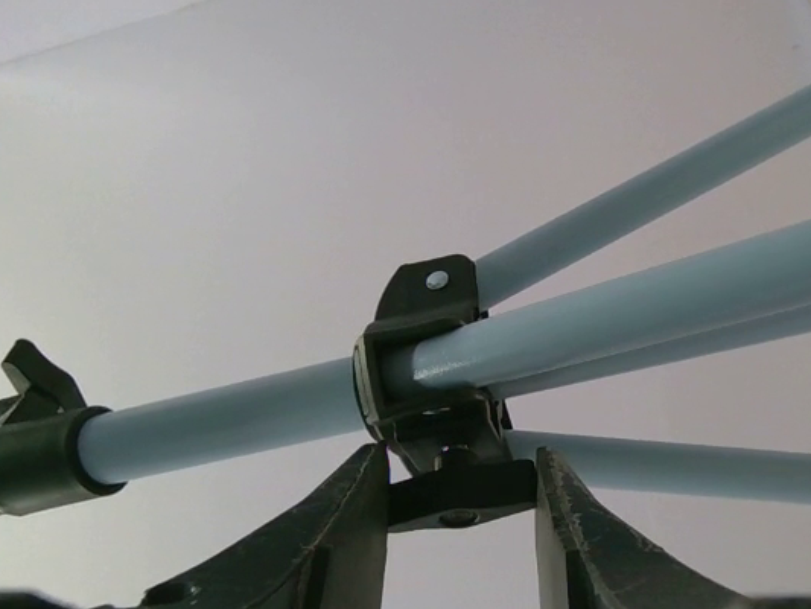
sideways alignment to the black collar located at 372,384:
2.1 centimetres to the left.
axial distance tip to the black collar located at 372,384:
1.4 centimetres.
